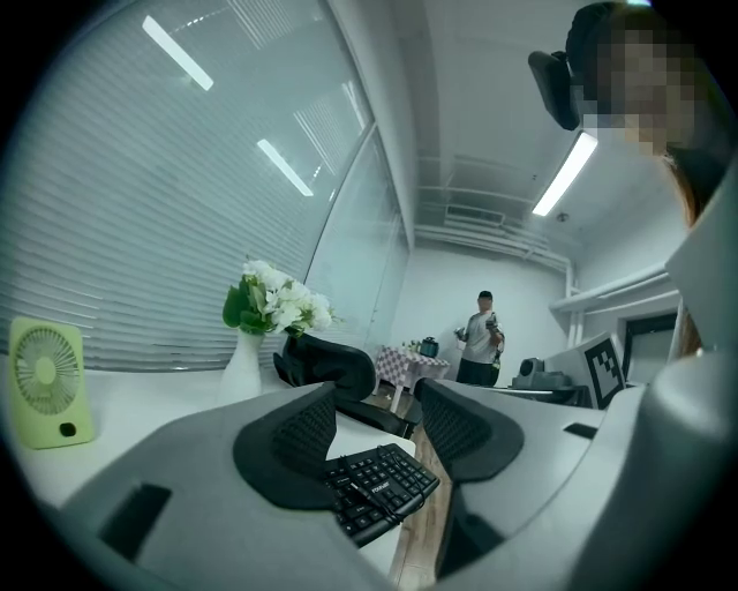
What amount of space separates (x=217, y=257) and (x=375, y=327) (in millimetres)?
1482

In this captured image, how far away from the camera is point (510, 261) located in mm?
2094

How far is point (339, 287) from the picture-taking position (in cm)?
100.2

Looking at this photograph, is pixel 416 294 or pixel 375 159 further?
pixel 416 294

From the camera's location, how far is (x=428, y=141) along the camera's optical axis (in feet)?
4.464

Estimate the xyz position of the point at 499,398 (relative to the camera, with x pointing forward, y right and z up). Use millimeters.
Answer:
(56, 54, -43)

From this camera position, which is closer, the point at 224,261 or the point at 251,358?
the point at 251,358

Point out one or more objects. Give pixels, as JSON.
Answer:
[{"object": "keyboard", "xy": [375, 486]}]

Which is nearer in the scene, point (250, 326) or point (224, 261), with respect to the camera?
point (250, 326)

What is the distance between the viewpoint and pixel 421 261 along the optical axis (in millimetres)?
2478

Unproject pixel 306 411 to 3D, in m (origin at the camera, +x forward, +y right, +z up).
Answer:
(0.064, -0.028, -0.050)

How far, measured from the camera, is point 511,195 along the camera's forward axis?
5.009 ft

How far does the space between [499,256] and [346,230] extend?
2.351 meters

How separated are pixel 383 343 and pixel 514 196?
238.8 cm

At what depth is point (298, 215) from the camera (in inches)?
24.21

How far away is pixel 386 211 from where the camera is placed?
1432 millimetres

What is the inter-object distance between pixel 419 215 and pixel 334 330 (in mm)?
2028

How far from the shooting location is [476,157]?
132.3 cm
